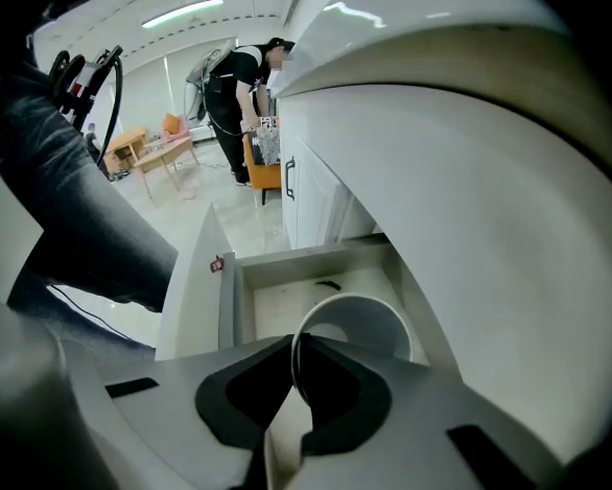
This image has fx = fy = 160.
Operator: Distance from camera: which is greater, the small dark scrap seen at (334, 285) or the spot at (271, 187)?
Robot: the spot at (271, 187)
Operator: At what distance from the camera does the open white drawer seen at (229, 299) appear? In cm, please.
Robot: 13.0cm
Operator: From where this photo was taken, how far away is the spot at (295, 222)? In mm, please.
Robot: 545mm
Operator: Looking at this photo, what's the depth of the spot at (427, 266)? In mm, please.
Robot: 70mm
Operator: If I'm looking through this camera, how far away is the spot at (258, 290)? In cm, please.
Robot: 21.7cm
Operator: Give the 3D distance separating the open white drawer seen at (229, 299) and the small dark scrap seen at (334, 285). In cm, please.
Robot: 15.2cm
